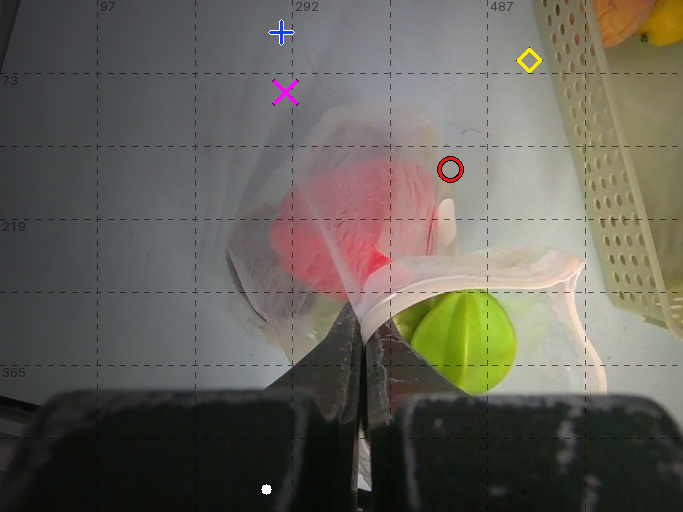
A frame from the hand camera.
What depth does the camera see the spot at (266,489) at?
3.1 centimeters
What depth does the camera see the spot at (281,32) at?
37.1 centimeters
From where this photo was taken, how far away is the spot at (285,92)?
37.2 centimeters
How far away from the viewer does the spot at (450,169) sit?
36.9 centimeters
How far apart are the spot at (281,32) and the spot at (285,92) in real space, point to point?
4.8 centimeters
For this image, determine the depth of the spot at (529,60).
36.8 centimeters
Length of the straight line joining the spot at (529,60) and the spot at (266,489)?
41.3 centimeters
